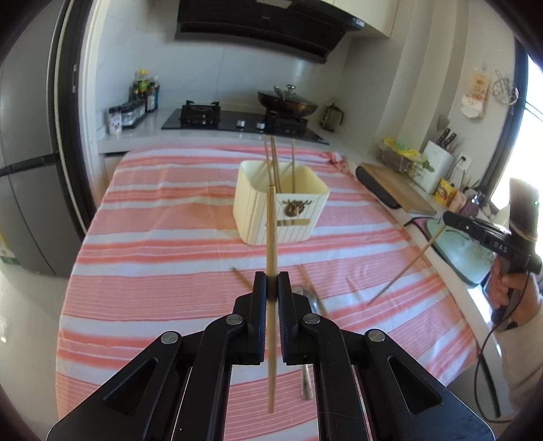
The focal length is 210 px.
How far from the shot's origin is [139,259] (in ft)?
1.062

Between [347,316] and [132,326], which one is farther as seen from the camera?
[347,316]

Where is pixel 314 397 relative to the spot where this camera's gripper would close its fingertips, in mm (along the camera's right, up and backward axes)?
(63, -206, -83)

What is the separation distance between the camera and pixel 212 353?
2.29 inches

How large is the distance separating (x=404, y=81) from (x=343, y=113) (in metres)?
0.482

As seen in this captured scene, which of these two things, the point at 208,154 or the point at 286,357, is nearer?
the point at 286,357

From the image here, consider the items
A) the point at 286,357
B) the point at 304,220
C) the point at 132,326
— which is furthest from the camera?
the point at 304,220

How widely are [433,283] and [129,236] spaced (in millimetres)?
753

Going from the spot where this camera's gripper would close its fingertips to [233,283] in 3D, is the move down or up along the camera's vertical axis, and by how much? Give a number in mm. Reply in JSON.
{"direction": "down", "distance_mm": 65}

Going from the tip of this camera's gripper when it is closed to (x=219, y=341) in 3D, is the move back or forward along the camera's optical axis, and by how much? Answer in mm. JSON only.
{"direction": "back", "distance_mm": 66}

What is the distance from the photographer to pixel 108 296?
0.828 feet

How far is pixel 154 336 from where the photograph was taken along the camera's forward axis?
0.772ft

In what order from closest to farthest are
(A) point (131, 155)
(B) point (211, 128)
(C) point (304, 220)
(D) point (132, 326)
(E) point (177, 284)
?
1. (D) point (132, 326)
2. (E) point (177, 284)
3. (C) point (304, 220)
4. (A) point (131, 155)
5. (B) point (211, 128)

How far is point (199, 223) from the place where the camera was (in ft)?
1.399

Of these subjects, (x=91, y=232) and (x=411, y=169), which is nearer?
(x=91, y=232)

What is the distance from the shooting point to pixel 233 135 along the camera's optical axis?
0.748 meters

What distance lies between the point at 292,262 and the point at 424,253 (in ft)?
1.438

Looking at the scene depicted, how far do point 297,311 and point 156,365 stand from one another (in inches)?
2.42

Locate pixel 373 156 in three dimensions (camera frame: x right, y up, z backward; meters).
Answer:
(0.572, 0.376, -1.016)

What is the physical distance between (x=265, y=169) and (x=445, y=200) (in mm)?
979

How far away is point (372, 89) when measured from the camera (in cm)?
89.3

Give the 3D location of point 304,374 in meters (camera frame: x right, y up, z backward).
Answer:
(0.051, -0.215, -0.243)

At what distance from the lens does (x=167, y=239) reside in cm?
37.4

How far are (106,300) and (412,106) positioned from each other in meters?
1.450

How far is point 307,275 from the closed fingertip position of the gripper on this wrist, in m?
0.275

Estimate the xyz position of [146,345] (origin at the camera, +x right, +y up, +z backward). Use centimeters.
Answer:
(-17.3, -16.9, -22.1)

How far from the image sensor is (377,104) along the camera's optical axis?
88.8 cm
